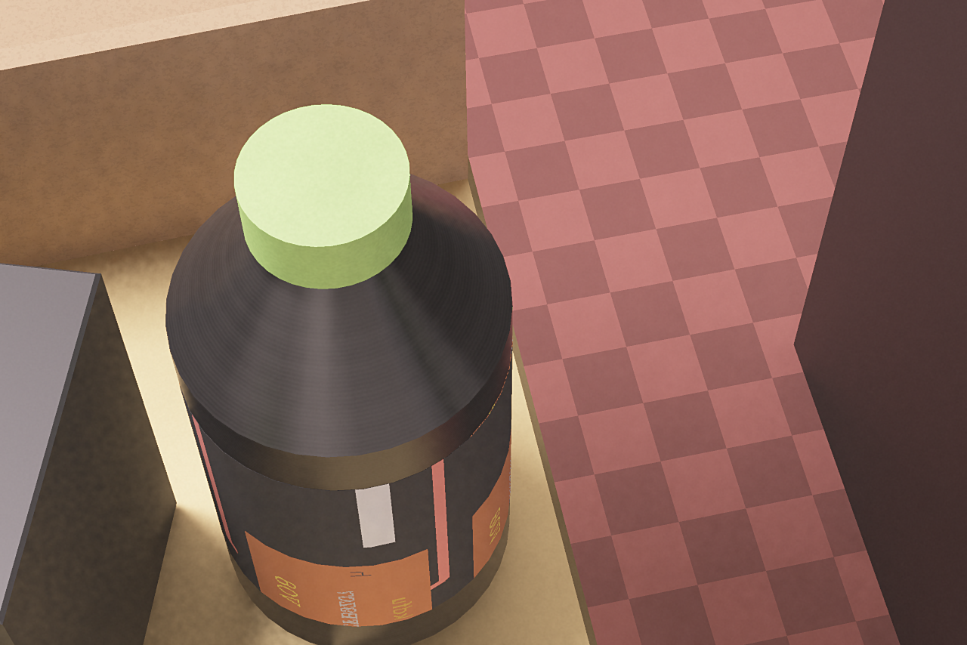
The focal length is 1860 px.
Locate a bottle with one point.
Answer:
[348, 382]

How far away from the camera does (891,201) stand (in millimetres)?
1200

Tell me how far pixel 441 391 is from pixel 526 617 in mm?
100

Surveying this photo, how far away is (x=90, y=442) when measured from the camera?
356mm

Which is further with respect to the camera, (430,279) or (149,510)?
(149,510)

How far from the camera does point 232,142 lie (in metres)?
0.448

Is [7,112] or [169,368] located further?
[169,368]

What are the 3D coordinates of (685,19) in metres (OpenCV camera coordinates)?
(0.182, -0.273, 1.674)

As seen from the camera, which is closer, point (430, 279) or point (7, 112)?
point (430, 279)

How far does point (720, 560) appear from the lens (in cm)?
139.7

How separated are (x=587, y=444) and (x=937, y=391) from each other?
0.341 m

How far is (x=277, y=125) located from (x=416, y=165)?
15.2cm

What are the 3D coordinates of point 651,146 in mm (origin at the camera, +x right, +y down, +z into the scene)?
(144, -152, 1600)

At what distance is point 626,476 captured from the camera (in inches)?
56.46

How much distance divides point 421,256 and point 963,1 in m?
0.762

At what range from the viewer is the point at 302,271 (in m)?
0.317

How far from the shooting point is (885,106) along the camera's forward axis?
1180 mm

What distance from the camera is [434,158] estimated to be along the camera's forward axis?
473 millimetres
